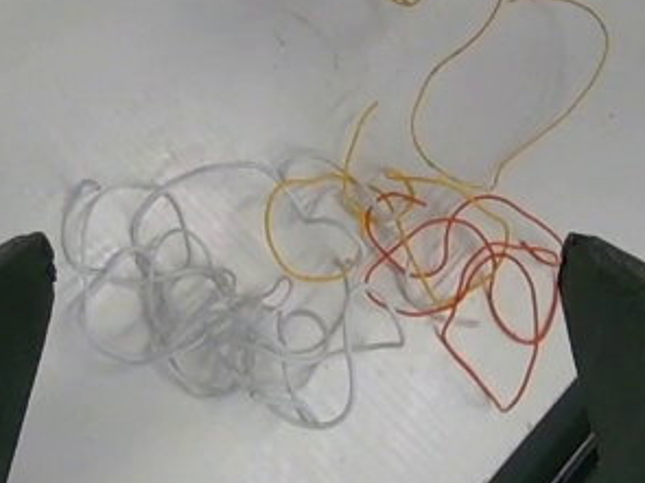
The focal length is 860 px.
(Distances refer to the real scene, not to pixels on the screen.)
The Euclidean distance from pixel (569, 36) to pixel (530, 226) measures 0.110 m.
Pixel (530, 226) lies at roughly 0.455 m from the camera.
In the real scene, pixel (158, 387) and pixel (29, 158) are separated by 0.118 m, point to point.
